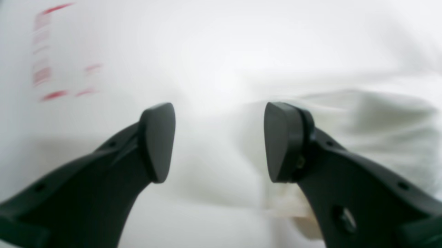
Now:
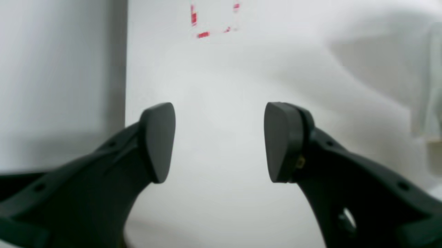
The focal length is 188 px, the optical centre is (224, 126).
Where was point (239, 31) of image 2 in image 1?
[101, 100]
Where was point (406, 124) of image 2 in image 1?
[256, 197]
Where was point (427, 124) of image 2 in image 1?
[272, 196]
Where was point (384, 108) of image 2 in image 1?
[238, 182]
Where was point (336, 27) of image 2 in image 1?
[195, 102]
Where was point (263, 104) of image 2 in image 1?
hidden
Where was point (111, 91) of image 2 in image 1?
out of view
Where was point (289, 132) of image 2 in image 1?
on the gripper
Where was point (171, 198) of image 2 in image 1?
out of view
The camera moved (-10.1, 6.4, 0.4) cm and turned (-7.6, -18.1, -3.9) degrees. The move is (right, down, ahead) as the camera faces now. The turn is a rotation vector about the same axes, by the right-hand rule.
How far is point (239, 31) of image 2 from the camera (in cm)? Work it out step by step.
In image 1: (101, 100)
Lens distortion: small
Corrected for the turn = (101, 100) rotated by (7.6, 18.1, 3.9) degrees = (174, 74)
Shift in x = 174 − 239 = -65 px
Pixels from centre = 174 − 224 = -50 px
Depth = (focal length × move right − pixels from centre × move ahead) / shift = (188 × (-10.1) − (-50) × 0.4) / (-65) = (-1898.8 − (-20)) / (-65) = -1878.8 / (-65) = 28.9 cm
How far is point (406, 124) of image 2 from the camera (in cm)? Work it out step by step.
In image 1: (256, 197)
Lens distortion: small
Corrected for the turn = (256, 197) rotated by (7.6, 18.1, 3.9) degrees = (315, 180)
Shift in x = 315 − 406 = -91 px
Pixels from centre = 315 − 224 = 91 px
Depth = (focal length × move right − pixels from centre × move ahead) / shift = (188 × (-10.1) − 91 × 0.4) / (-91) = (-1898.8 − 36.4) / (-91) = -1935.2 / (-91) = 21.3 cm
